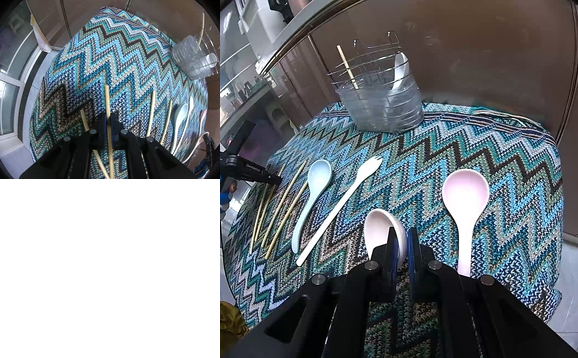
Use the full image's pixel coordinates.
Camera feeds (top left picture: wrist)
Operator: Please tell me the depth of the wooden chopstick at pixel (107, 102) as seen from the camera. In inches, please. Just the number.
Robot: 4.7
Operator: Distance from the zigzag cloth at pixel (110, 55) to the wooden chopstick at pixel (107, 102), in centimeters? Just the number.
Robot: 7.7
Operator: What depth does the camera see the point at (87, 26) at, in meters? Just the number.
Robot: 0.136
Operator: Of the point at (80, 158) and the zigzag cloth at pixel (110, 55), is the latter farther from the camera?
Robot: yes
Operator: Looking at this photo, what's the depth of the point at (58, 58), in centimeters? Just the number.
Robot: 10.5
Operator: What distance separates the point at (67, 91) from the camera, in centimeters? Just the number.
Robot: 10.4
